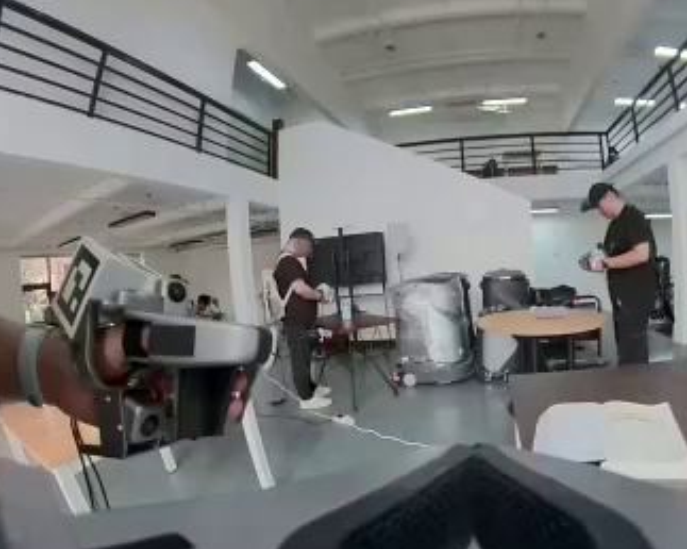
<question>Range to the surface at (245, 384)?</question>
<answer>roughly 0.25 m</answer>
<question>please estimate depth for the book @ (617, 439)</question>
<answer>roughly 0.44 m</answer>
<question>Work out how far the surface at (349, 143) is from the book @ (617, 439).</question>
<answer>roughly 5.17 m</answer>
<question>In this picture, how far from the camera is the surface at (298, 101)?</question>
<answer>roughly 8.20 m</answer>
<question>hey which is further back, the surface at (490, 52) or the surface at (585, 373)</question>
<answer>the surface at (490, 52)</answer>
